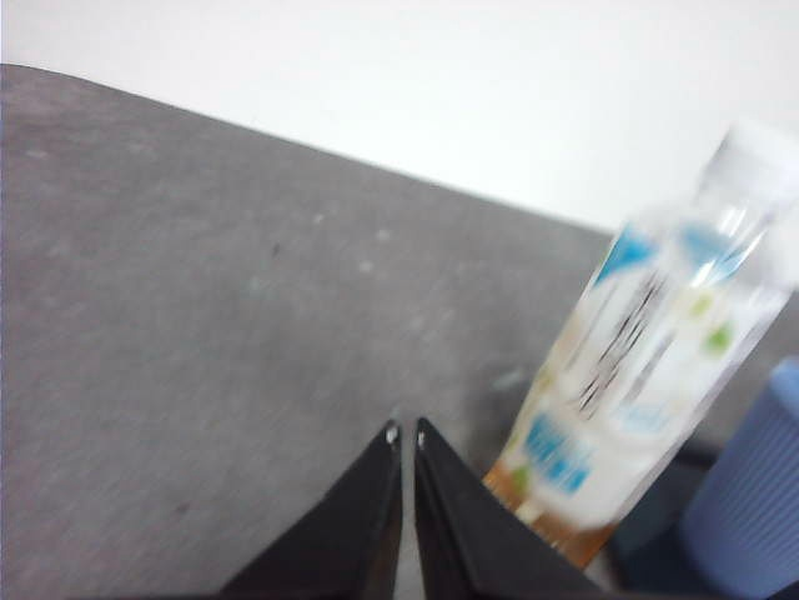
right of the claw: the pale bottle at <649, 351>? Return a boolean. true
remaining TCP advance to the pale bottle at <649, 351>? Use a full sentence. Projected onto the approach axis, the distance from the fingertips to the pale bottle at <649, 351> comes to 81 mm.
